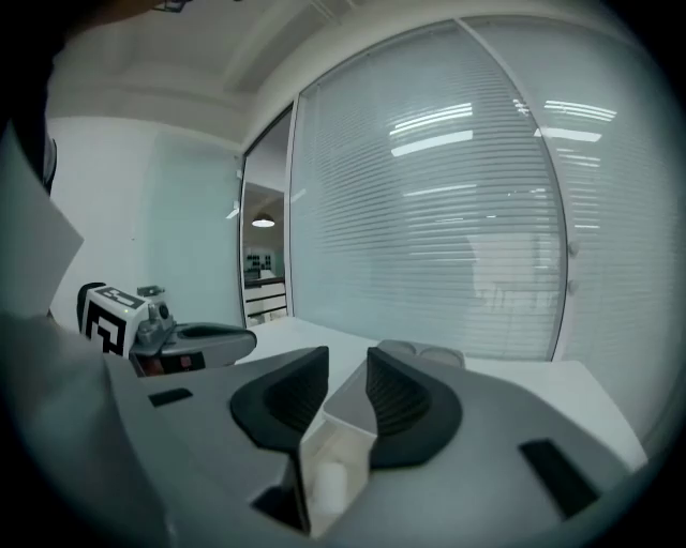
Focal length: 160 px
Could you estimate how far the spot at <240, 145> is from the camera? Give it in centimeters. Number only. 127.2
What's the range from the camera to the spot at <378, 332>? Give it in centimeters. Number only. 58.1
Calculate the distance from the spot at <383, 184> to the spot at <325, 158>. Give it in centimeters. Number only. 35.1
